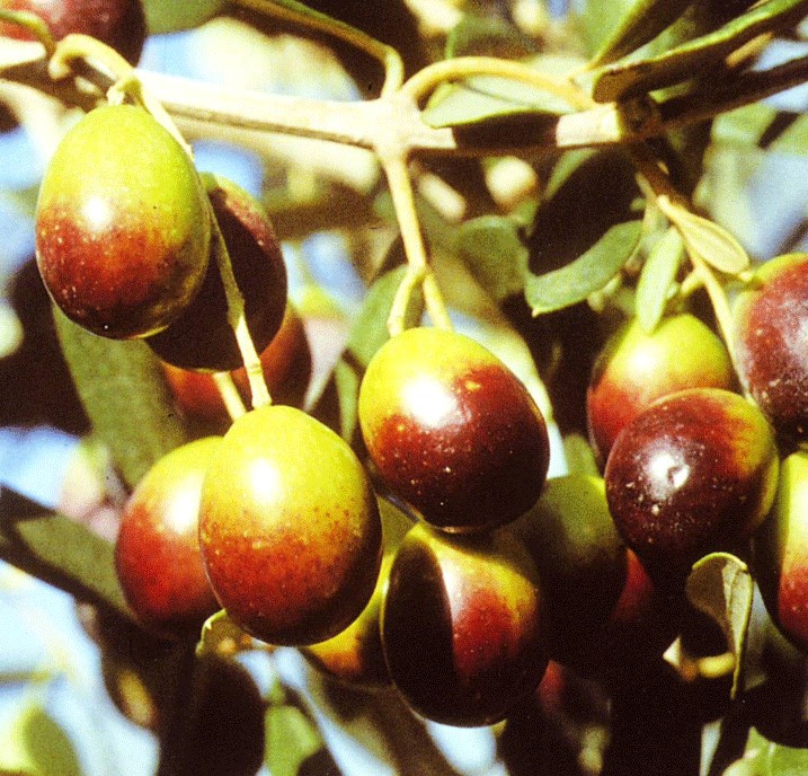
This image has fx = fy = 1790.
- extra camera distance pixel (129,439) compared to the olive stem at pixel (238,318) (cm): 5.3
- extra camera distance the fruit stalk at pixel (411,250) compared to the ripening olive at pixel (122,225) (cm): 2.6
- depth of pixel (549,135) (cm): 19.8
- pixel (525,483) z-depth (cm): 17.0
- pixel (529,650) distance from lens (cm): 17.7
